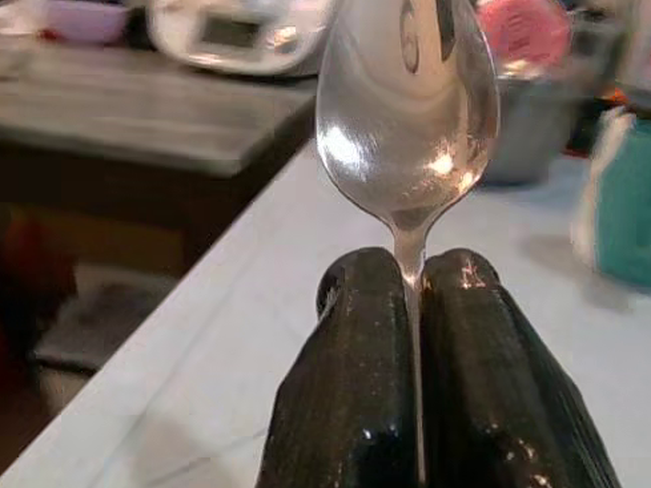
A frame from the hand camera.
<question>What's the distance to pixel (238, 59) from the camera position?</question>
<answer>33.1 inches</answer>
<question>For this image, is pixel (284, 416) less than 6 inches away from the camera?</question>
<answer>yes</answer>
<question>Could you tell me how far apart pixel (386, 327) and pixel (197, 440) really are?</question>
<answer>5.4 inches</answer>
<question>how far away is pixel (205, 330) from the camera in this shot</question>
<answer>9.5 inches</answer>
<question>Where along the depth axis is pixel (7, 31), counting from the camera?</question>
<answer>40.3 inches</answer>
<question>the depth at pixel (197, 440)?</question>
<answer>7.2 inches</answer>
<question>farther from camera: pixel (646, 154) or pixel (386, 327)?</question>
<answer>pixel (646, 154)</answer>
